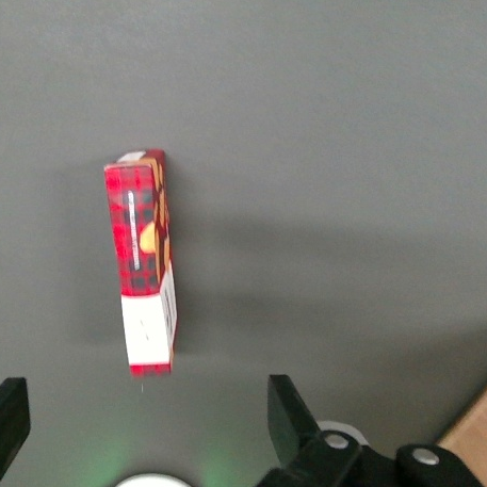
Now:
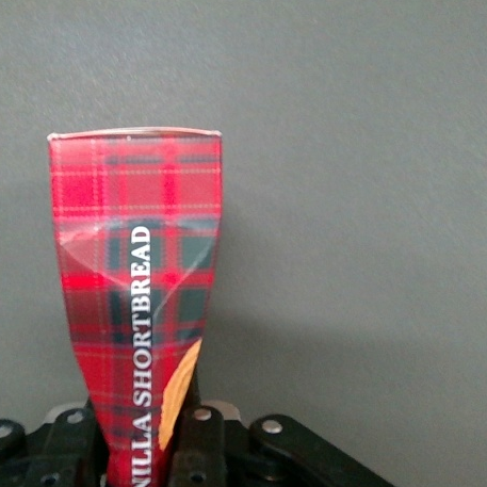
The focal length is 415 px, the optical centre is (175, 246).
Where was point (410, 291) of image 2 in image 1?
[269, 201]
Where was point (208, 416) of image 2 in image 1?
on the gripper
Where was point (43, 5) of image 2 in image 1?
[86, 82]
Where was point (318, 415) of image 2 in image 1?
[230, 259]
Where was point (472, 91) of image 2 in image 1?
[293, 104]
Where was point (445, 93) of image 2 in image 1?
[280, 106]
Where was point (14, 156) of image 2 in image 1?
[81, 153]
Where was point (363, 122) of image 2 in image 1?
[241, 123]
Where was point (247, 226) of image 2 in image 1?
[190, 177]
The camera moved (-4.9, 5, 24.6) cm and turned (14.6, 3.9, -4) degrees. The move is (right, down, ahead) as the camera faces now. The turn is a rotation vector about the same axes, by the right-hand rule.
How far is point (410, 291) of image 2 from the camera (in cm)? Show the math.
In image 1: (269, 201)
Lens distortion: small
With the camera's turn undone = (269, 201) rotated by (-14.6, -3.9, 4) degrees = (239, 313)
Shift in x = 239 − 410 = -171 px
Pixels from centre = 239 − 175 = 64 px
Depth = (focal length × move right − pixels from centre × move ahead) ÷ shift = (415 × (-4.9) − 64 × 24.6) ÷ (-171) = (-2033.5 − 1574.4) ÷ (-171) = -3607.9 ÷ (-171) = 21.1 cm
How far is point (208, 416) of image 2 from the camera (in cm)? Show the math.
In image 1: it moves with the camera, so can't triangulate
Depth by eye ≈ 11.5 cm
